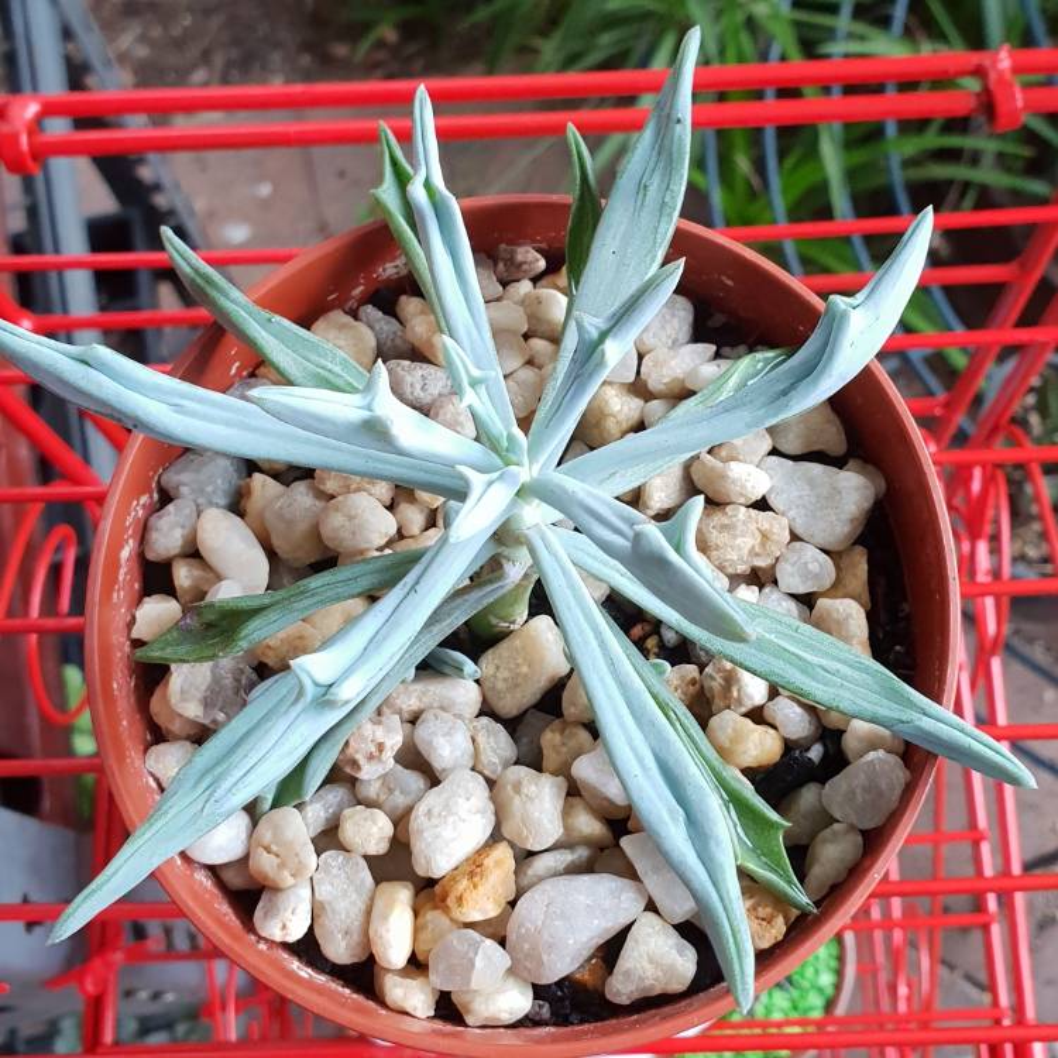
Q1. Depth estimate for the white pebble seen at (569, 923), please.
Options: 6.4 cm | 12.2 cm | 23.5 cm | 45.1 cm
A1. 23.5 cm

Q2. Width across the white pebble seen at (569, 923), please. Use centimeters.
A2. 1.2 cm

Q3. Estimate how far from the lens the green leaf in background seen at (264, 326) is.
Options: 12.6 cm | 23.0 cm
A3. 23.0 cm

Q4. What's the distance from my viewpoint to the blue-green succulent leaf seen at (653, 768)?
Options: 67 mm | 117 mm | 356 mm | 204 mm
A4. 204 mm

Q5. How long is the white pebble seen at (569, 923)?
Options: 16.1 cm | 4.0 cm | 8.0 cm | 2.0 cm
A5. 2.0 cm

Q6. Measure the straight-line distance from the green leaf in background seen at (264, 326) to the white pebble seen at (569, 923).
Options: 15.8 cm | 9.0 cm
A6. 9.0 cm

